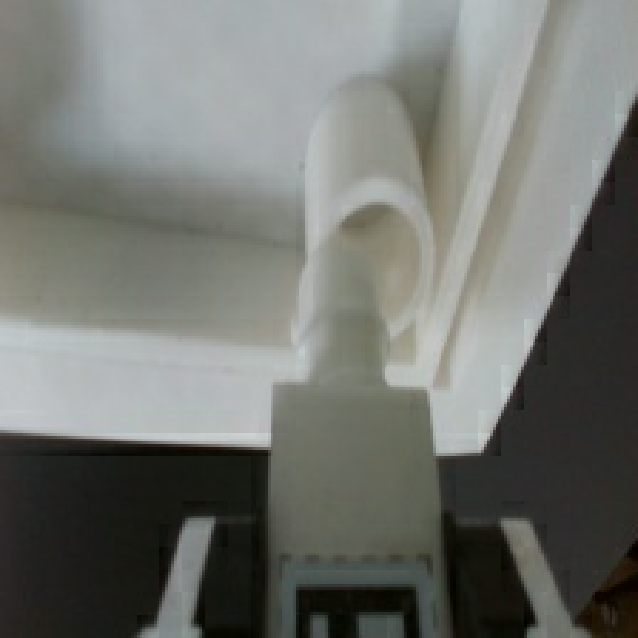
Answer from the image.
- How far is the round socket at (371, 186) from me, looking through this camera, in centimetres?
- The image puts the round socket at (371, 186) at a depth of 10.4 centimeters.
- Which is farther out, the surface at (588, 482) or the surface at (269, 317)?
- Comparing how far the surface at (588, 482) and the surface at (269, 317) are from the camera, the farther is the surface at (588, 482).
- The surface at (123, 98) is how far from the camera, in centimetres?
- The surface at (123, 98) appears at a camera distance of 12.0 centimeters.
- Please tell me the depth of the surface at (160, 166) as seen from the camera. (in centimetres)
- The distance from the camera to the surface at (160, 166) is 12.8 centimeters.
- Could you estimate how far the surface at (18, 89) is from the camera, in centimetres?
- The surface at (18, 89) appears at a camera distance of 11.7 centimeters.
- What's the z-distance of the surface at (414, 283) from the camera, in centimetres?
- The camera is separated from the surface at (414, 283) by 11.6 centimeters.
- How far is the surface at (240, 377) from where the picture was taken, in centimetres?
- In camera coordinates, the surface at (240, 377) has a depth of 13.5 centimeters.
